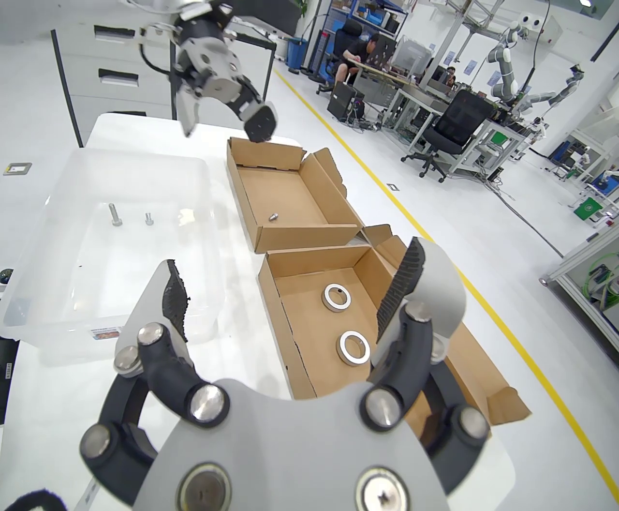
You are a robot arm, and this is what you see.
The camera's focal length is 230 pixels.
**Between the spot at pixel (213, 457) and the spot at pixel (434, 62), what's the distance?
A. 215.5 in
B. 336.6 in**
A

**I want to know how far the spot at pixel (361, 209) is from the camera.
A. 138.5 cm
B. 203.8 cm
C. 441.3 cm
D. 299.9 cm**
B

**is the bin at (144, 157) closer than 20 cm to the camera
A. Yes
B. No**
B

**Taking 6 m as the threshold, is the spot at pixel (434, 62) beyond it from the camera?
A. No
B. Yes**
A

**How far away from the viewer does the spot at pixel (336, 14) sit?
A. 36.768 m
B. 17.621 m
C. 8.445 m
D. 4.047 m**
D

